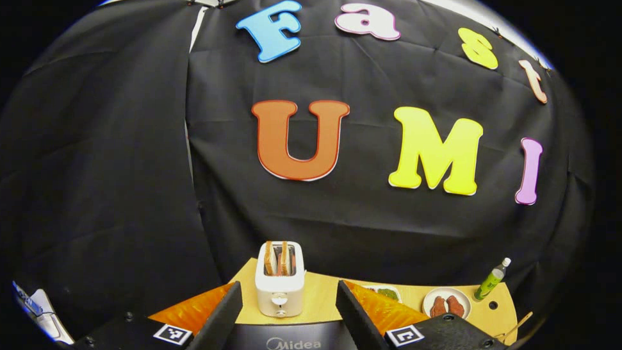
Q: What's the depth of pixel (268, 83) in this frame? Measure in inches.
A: 24 inches
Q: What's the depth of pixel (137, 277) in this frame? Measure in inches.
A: 17 inches
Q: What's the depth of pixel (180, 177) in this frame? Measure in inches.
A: 25 inches
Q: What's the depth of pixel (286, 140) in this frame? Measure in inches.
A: 26 inches
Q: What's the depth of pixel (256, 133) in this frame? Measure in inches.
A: 26 inches
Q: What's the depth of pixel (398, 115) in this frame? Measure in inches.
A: 22 inches
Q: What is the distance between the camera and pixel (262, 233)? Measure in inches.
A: 28 inches
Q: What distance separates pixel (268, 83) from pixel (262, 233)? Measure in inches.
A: 24 inches
